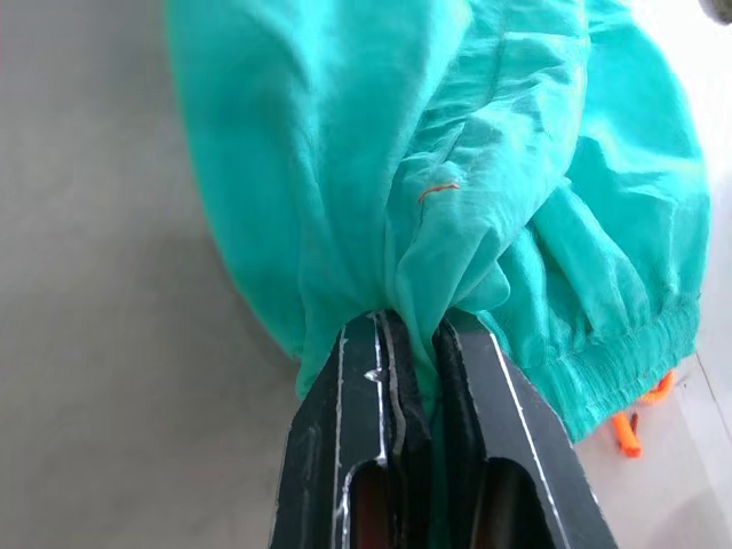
Point to the cloth. (428, 286)
